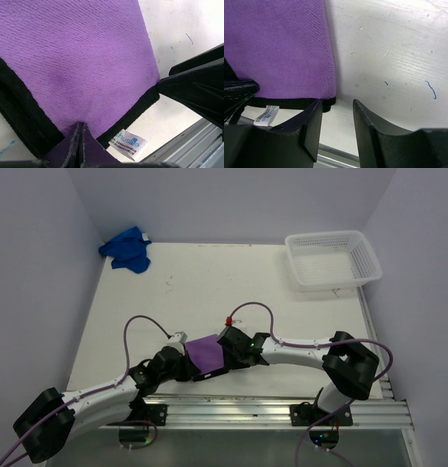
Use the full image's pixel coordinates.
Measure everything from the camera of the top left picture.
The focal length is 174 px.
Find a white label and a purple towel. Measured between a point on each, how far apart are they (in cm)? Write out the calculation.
White label: at (128, 145), depth ~ 14.8 cm
Purple towel: at (71, 46), depth ~ 12.7 cm
Gap across the image ~ 9.1 cm
Depth gap = 14.8 - 12.7 = 2.1 cm
Distance = sqrt(gap across the image**2 + depth gap**2) = sqrt(9.1**2 + 2.1**2) = 9.3 cm
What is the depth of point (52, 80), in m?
0.12
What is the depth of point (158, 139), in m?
0.23
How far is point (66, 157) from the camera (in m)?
0.08
